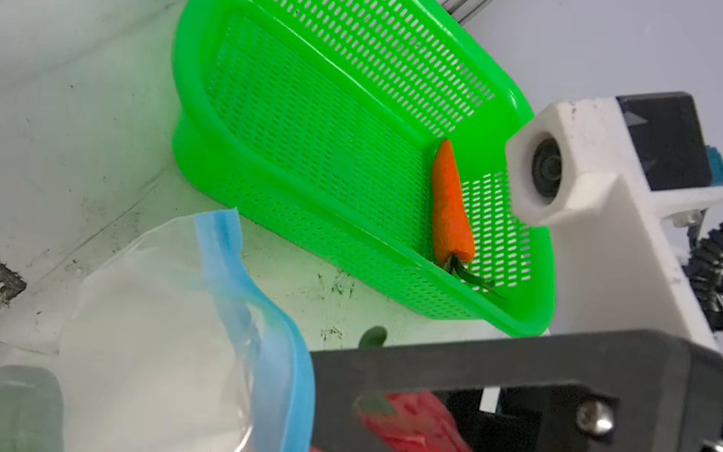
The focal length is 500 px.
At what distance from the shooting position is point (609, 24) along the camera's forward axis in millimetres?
664

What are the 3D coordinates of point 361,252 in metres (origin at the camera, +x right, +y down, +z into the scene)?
(-0.002, 0.020, 0.382)

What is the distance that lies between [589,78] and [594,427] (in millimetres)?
645

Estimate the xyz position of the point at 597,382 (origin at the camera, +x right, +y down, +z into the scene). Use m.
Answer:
(0.049, 0.031, 0.110)

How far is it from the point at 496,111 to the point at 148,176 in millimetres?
372

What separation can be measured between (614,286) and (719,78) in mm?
550

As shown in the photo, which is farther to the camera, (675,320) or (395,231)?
(395,231)

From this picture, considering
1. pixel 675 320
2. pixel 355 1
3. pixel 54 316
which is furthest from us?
pixel 355 1

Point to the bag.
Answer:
[145, 321]

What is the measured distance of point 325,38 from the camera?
0.49m

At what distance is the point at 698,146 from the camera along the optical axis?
6.60 inches

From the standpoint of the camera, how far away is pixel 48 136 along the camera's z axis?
300 millimetres

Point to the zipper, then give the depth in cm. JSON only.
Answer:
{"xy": [288, 399], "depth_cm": 9.8}

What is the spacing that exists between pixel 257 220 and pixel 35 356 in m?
0.18

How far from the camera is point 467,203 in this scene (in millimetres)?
577

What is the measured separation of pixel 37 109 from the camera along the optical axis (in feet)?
0.99

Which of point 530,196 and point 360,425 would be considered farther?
point 530,196

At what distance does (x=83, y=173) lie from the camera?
307 mm

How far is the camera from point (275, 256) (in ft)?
1.29
